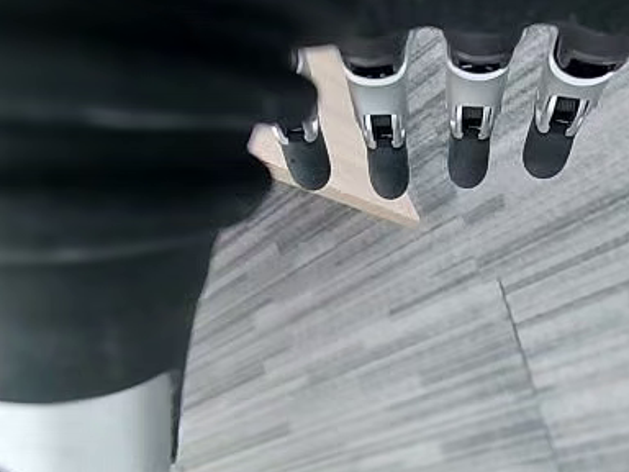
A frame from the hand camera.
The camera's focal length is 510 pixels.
Operator: camera-to-spot at pixel <276, 338> minus camera-to-spot at pixel <595, 453> in centimeters? A rough figure will do.
Robot: 39 cm
Operator: Determine whether the spot at pixel <197, 277> is located at a distance greater than 3 cm from the camera. Return a boolean.
Robot: true
Operator: How far does the camera sit from the spot at pixel <231, 261> in centimeters? A rough figure will do.
Robot: 107 cm
Operator: Need depth of the spot at pixel <610, 369> from the camera. (in centimeters) A rough figure will do.
Robot: 56 cm
Operator: depth check: the spot at pixel <400, 123> beyond the spot at pixel <464, 444>? Return a boolean.
Robot: false
